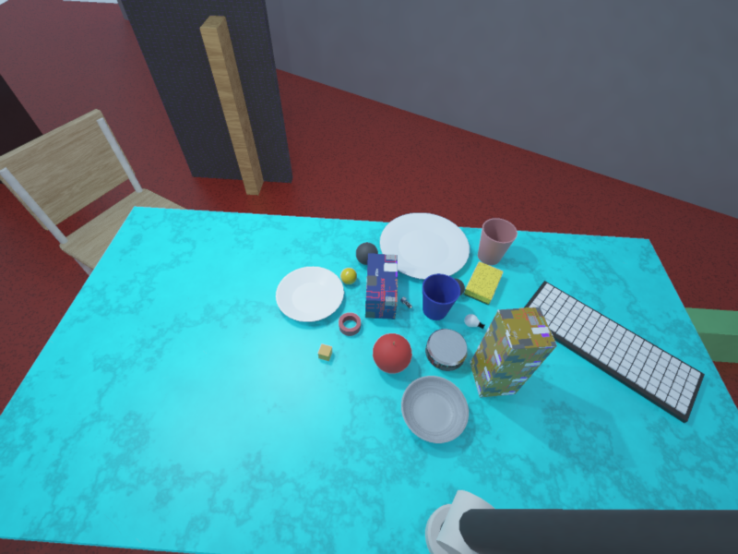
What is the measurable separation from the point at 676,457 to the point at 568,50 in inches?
96.27

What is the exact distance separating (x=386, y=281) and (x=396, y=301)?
0.186 ft

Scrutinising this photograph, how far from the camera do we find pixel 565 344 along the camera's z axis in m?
0.84

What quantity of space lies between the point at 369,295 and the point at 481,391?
11.59 inches

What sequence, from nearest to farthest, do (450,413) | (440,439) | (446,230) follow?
(440,439) < (450,413) < (446,230)

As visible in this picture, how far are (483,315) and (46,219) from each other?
1.67 metres

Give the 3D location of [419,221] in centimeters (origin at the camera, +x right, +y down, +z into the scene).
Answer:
(13.6, -15.1, 105.3)

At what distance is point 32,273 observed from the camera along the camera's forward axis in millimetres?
2077

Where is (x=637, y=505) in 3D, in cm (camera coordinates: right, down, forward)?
(45.8, 38.9, 66.2)

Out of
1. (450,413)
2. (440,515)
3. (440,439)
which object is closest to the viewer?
(440,515)

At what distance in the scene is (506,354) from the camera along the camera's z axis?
62.9cm

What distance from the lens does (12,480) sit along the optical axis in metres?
0.66

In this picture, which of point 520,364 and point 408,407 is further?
point 408,407

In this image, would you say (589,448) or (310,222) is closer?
(589,448)

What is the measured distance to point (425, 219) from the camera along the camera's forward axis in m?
1.05

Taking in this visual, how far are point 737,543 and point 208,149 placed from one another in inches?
105.65

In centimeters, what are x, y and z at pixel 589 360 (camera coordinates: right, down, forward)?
(46.4, 17.5, 81.6)

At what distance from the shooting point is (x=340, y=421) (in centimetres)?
73.4

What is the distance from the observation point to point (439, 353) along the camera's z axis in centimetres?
78.8

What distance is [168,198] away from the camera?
247.0 centimetres

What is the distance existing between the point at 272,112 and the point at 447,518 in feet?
7.18

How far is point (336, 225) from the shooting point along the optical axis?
3.450ft

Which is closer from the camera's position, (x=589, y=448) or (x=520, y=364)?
(x=520, y=364)
